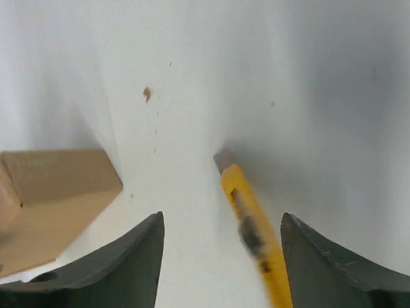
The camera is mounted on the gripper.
[request] how much further forward from the gripper tips to the knife near (257, 247)
[reply] 14 millimetres.
[request] Quick one: lateral offset from the jaws to the knife near (257, 247)?
[reply] 25 millimetres right.
